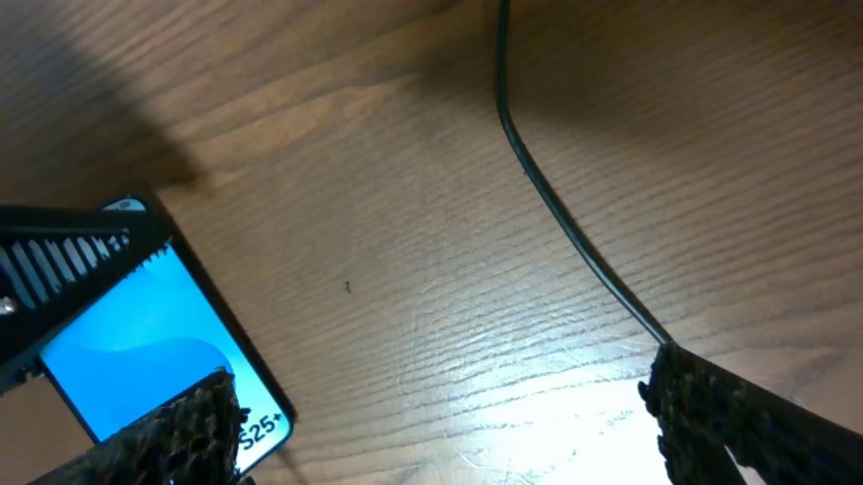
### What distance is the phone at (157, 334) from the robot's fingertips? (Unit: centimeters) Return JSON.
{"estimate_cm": 20.9}

